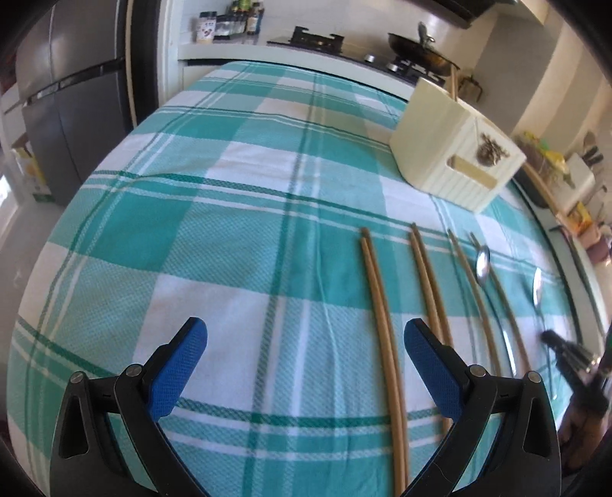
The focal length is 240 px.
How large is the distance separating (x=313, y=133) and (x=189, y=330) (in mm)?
282

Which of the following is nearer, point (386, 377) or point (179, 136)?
point (386, 377)

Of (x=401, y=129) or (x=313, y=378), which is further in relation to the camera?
(x=401, y=129)

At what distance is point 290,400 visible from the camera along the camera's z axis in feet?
0.381

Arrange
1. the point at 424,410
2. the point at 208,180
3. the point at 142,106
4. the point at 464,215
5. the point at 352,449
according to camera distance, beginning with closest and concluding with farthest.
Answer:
1. the point at 352,449
2. the point at 424,410
3. the point at 208,180
4. the point at 464,215
5. the point at 142,106

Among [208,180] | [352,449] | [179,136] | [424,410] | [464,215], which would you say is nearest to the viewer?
[352,449]

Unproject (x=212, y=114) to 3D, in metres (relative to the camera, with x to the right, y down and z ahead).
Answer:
(-0.128, -0.195, 0.272)

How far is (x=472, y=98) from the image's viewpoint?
2.587 ft

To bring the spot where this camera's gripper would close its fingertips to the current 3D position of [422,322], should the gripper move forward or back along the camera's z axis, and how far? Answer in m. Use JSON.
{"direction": "back", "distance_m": 0.034}

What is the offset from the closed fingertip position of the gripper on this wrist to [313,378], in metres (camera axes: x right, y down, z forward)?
(0.006, 0.040, -0.004)

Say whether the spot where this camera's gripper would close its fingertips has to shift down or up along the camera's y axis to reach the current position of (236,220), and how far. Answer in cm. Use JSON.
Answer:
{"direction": "up", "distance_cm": 6.0}

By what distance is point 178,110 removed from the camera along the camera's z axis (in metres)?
0.268

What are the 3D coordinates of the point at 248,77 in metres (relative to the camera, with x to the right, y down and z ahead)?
(-0.121, -0.380, 0.398)

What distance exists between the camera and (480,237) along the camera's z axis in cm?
25.6

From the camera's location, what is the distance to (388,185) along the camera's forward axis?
25.6cm

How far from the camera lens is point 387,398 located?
0.127 m

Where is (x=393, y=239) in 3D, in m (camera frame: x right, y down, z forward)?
(0.082, -0.013, 0.207)

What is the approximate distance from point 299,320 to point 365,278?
6.2cm

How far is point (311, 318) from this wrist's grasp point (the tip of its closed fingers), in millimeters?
20

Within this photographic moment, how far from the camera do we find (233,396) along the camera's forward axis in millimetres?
110

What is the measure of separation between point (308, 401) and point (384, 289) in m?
0.098

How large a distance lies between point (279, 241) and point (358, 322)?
8.2 centimetres

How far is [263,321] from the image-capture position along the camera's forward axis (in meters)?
0.140

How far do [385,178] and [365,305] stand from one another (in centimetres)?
17.1

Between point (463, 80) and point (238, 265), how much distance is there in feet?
4.630

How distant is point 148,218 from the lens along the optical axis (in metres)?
0.160

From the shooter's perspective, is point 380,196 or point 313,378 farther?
point 380,196
